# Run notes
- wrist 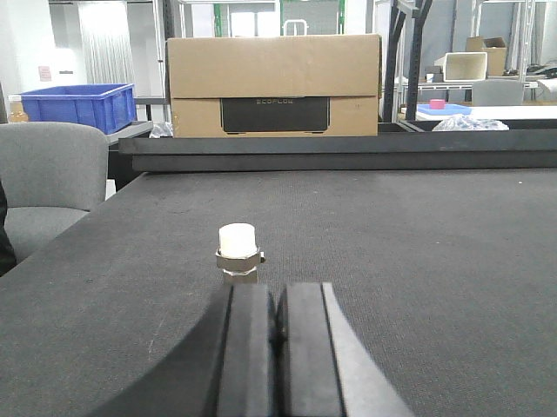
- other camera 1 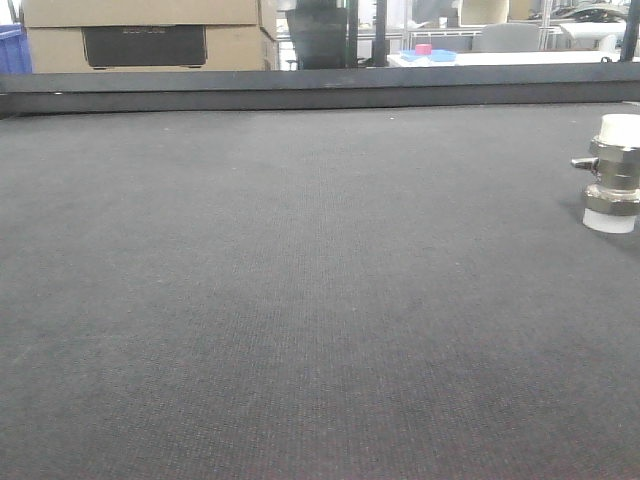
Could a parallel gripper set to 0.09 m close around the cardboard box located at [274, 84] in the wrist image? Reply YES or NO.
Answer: NO
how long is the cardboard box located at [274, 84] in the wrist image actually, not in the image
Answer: 0.443 m
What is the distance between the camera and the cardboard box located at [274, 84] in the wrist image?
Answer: 0.893 m
